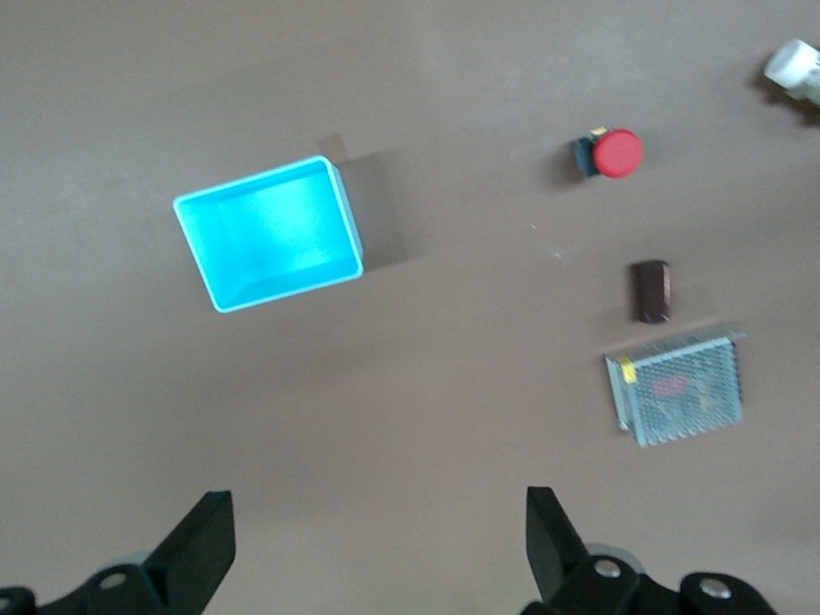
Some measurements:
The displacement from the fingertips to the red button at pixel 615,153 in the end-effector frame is 176 mm right, 172 mm up and 259 mm forward.
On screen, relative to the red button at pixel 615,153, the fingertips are lower.
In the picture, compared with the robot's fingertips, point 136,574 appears lower.
